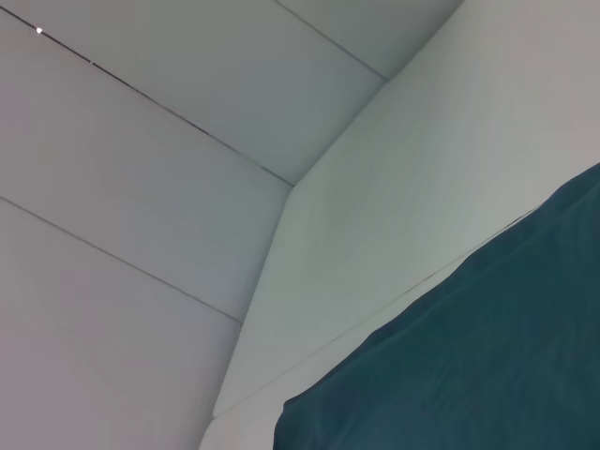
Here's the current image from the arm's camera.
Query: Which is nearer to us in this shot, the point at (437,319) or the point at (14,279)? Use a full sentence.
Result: Comparing how far the point at (437,319) and the point at (14,279) are from the camera, the nearer is the point at (437,319).
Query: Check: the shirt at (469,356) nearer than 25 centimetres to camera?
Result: No
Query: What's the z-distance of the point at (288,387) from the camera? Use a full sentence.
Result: From where the picture was taken, the point at (288,387) is about 74.7 centimetres away.
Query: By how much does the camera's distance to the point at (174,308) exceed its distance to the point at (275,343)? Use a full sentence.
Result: Behind the point at (275,343), at a greater camera distance, sits the point at (174,308), by 21.9 centimetres.
